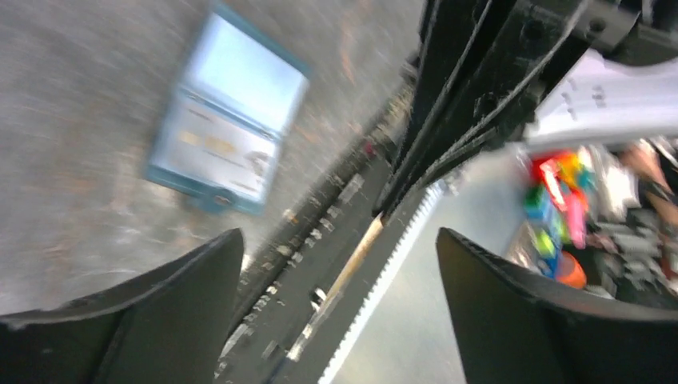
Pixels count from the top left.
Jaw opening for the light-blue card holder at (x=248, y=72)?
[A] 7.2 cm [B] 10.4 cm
[B]
